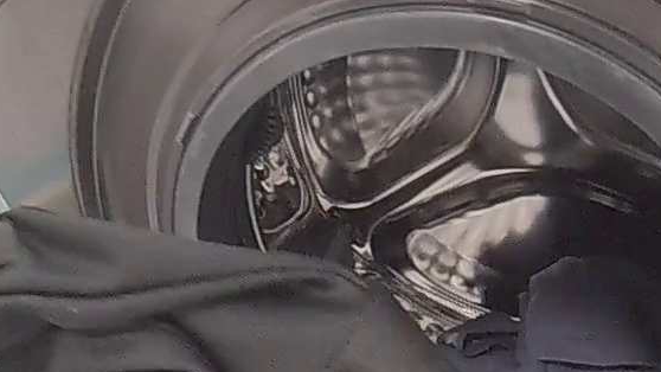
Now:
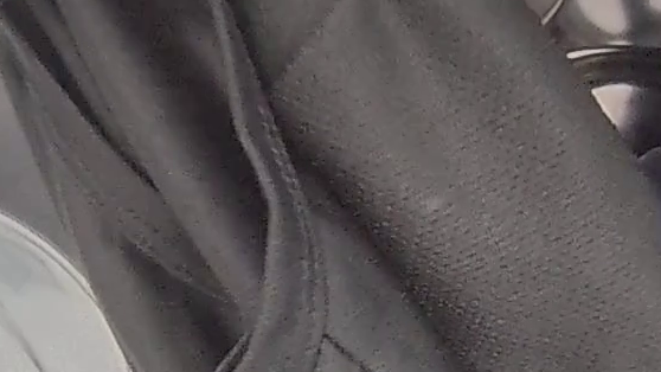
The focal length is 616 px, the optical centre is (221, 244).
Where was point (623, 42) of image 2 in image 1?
[537, 158]
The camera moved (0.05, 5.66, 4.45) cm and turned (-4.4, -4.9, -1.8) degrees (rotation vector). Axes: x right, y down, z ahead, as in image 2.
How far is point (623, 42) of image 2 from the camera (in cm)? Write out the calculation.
Match in image 1: (537, 158)
Lens distortion: too large to triangulate
Depth: about 41.4 cm
